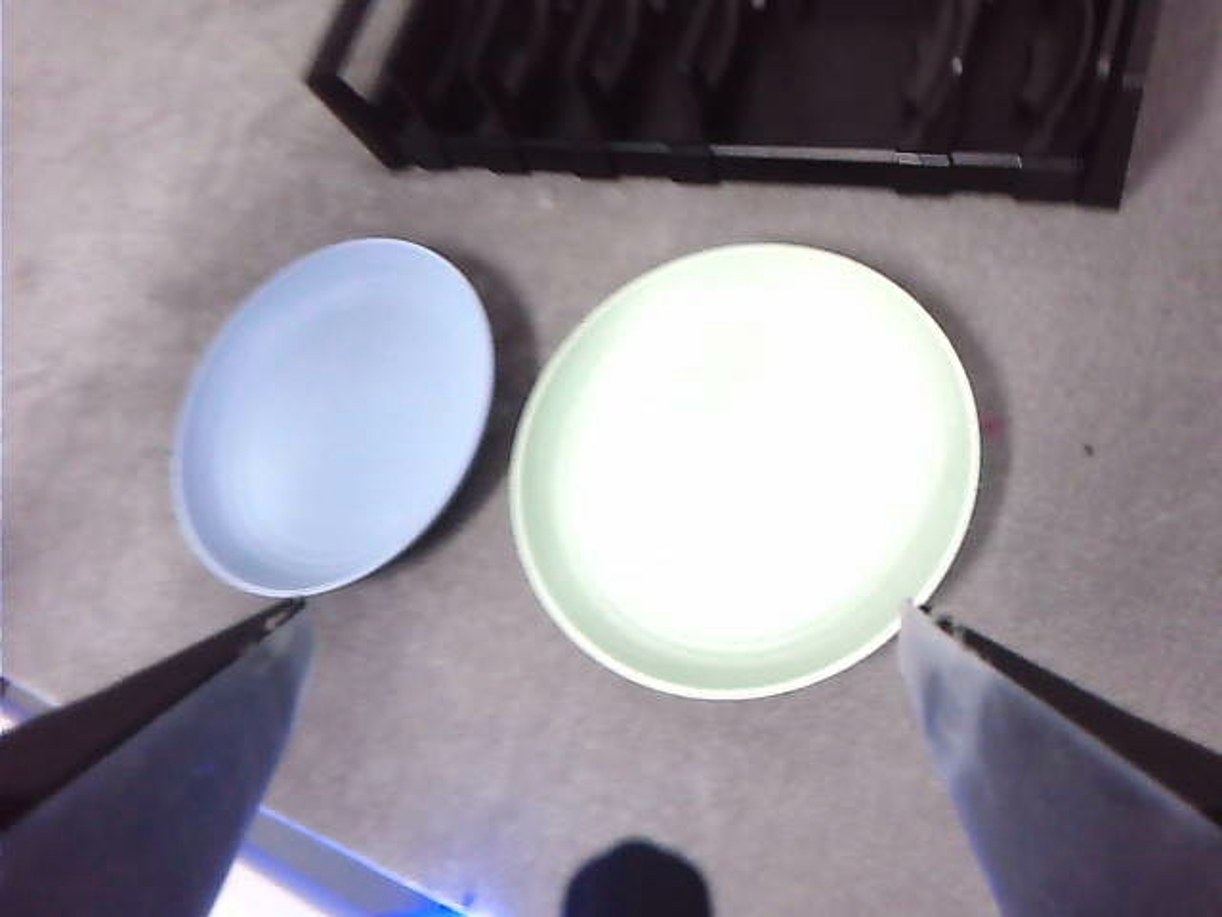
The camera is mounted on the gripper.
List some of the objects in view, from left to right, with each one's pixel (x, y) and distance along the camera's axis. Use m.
light blue plate: [346, 402]; 0.481 m
light green plate: [736, 476]; 0.385 m
black dish rack: [1016, 98]; 0.382 m

